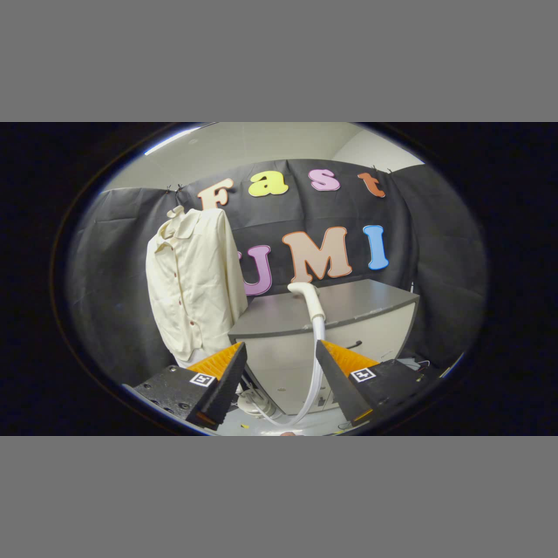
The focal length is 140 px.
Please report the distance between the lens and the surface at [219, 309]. about 37 cm
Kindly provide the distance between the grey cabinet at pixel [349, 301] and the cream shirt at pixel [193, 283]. about 49 cm
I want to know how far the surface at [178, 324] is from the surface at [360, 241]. about 95 cm
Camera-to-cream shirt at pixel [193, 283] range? about 36 cm
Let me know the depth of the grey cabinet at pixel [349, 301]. about 41 cm
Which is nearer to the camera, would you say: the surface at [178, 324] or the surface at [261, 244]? the surface at [178, 324]
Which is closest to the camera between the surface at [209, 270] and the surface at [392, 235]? the surface at [209, 270]
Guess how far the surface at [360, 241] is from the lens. about 66 cm
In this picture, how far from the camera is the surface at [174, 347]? about 39 cm
